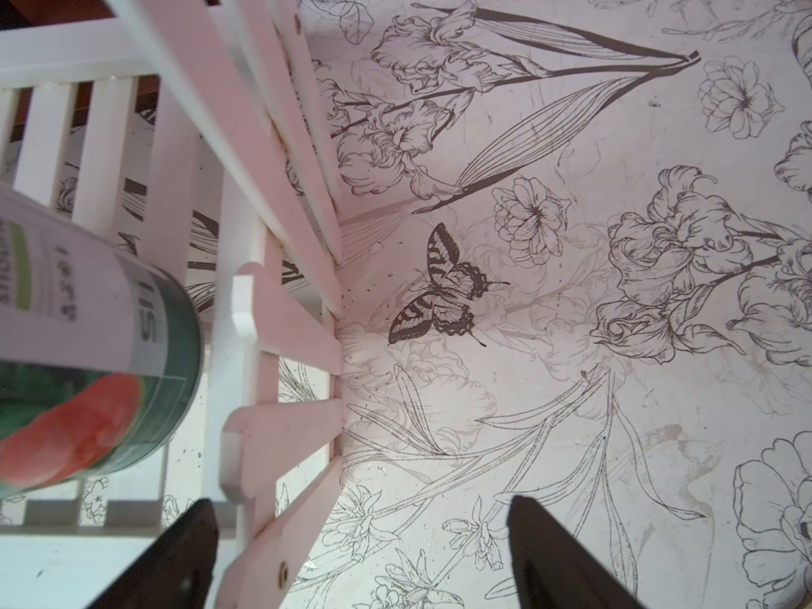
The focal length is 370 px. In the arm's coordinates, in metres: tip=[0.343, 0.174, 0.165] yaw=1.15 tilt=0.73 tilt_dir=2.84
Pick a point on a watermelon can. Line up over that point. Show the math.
Watermelon can: at (20, 399)
Spot straight below the gripper: (389, 457)
Gap right in the image ≈ -0.063 m
Gap up in the image ≈ 0.026 m
Image right, in the arm's axes = (cos(yaw), sin(yaw)) = (cos(1.15), sin(1.15)) = (0.408, 0.913)
Image up, in the arm's axes = (-sin(yaw), cos(yaw)) = (-0.913, 0.408)
Move = gap right * image right + gap up * image up = -0.063 * (0.408, 0.913) + 0.026 * (-0.913, 0.408) = (-0.049, -0.047) m
Target = tip + move = (0.343, 0.174) + (-0.049, -0.047) = (0.294, 0.127) m
Length of the move = sqrt((-0.049)^2 + (-0.047)^2) = 0.068 m
Lined up before the move (within 0.02 m)? 0.068 >= 0.02, so no
